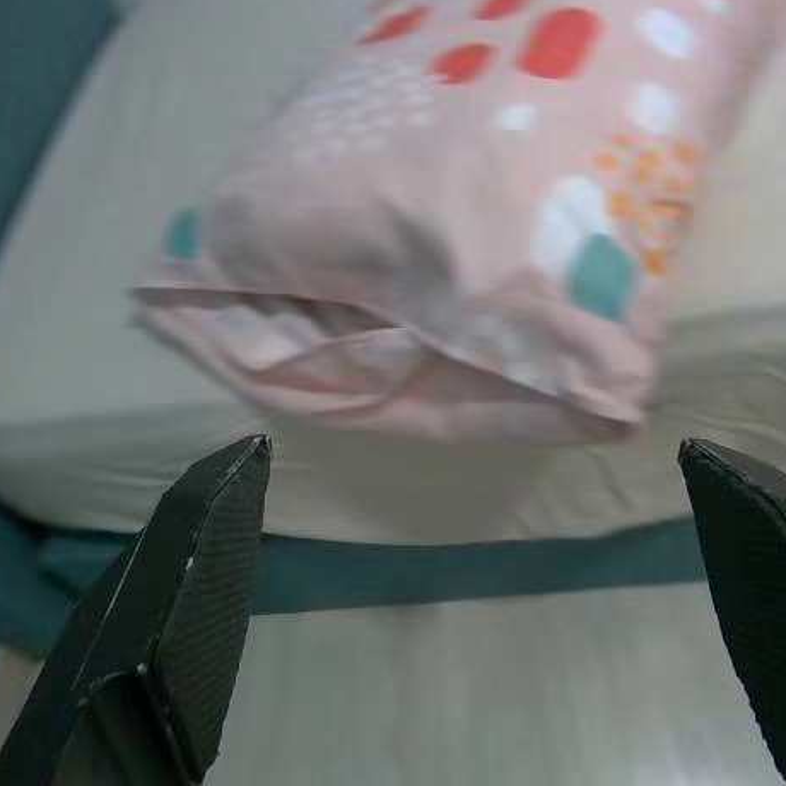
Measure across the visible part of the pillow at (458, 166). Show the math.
Real size ≈ 32.2 cm
Opposite edges: (283, 111), (679, 236)
Size in pixels = √((679 − 283)² + (236 − 111)²) = 415 px
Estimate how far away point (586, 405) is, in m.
0.414
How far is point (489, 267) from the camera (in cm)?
42.1
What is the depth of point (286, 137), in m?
0.520
